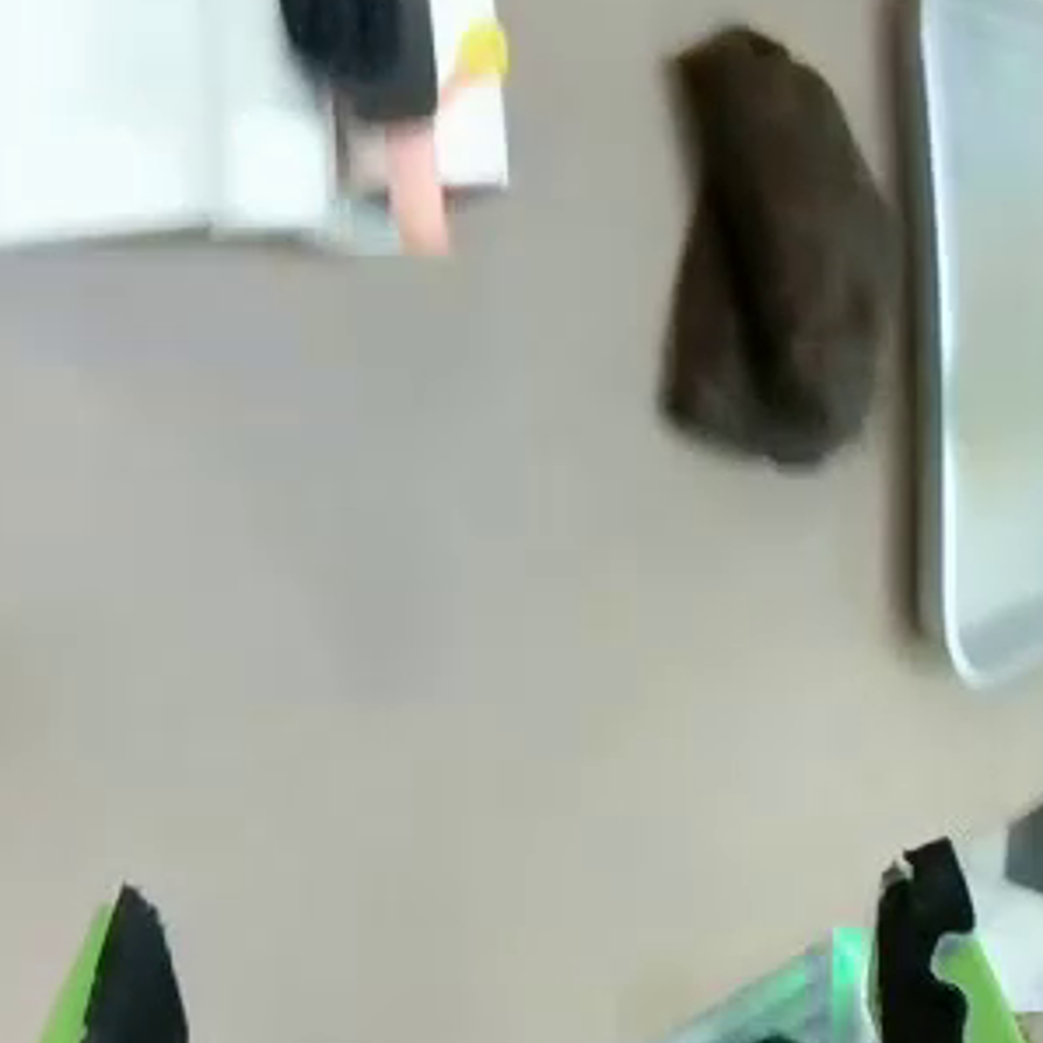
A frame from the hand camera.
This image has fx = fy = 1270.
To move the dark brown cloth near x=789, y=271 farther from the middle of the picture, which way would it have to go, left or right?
right
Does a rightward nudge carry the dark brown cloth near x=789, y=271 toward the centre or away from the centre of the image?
away from the centre
